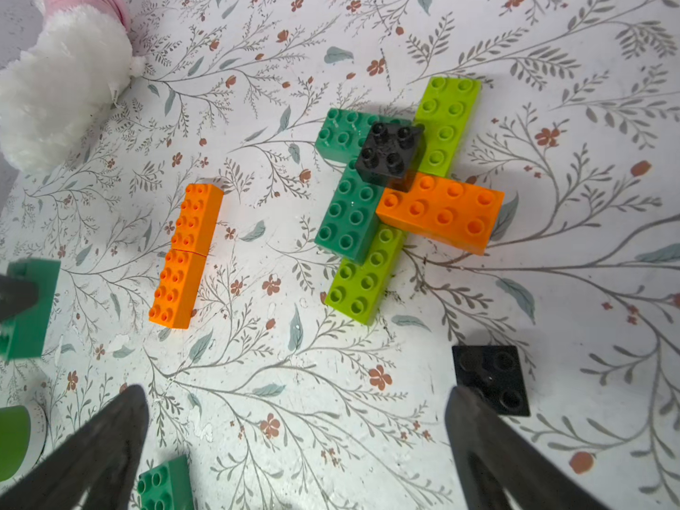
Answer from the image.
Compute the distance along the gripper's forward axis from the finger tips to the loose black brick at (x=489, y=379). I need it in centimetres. 5 cm
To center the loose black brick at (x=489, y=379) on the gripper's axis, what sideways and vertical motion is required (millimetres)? Right: 101 mm, down: 54 mm
